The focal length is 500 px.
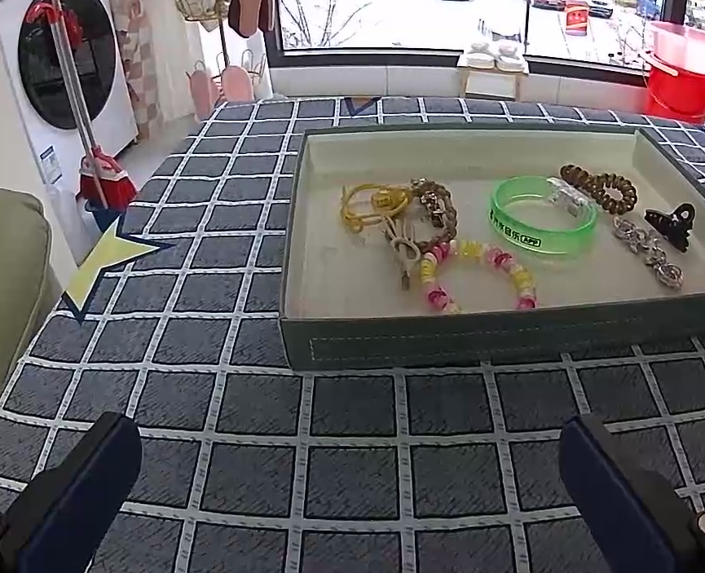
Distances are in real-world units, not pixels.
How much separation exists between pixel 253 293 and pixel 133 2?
5.704 feet

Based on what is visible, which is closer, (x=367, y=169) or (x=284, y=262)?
(x=284, y=262)

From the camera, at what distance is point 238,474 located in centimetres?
19.7

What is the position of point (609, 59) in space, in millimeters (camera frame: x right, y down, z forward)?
(1113, -969, 1809)

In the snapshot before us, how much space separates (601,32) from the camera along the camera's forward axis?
5.722 ft

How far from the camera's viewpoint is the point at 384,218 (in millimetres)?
313

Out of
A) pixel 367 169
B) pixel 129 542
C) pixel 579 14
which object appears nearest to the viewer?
pixel 129 542

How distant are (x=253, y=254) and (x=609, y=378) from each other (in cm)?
21.9

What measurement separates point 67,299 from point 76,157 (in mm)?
1402

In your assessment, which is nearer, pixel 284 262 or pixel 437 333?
pixel 437 333

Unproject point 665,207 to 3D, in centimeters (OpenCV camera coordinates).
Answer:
(24.5, -6.0, 33.5)

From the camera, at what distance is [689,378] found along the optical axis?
21.7 cm

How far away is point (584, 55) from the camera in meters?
1.82

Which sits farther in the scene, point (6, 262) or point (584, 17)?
point (584, 17)

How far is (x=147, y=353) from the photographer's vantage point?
0.25m

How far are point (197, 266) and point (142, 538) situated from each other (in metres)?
0.18

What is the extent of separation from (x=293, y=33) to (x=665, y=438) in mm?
2145

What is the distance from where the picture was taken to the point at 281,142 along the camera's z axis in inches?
17.13

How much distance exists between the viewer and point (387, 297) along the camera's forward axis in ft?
0.89

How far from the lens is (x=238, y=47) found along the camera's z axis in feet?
5.79

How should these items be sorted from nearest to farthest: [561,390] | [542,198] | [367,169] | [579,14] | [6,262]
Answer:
[561,390], [542,198], [367,169], [6,262], [579,14]

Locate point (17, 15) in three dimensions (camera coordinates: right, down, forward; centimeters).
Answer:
(-92.9, -74.5, 101.3)

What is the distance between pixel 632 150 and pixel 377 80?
1775mm
